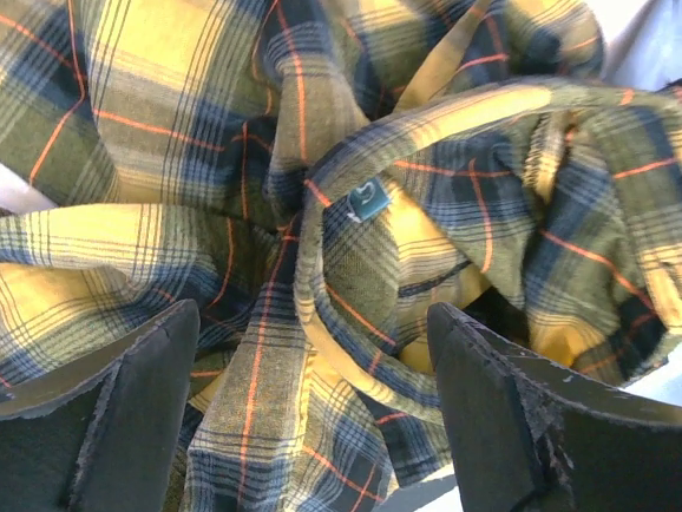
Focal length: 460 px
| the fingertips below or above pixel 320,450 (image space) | above |
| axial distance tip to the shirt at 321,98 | 0.098 metres |
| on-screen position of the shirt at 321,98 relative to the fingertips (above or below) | above |
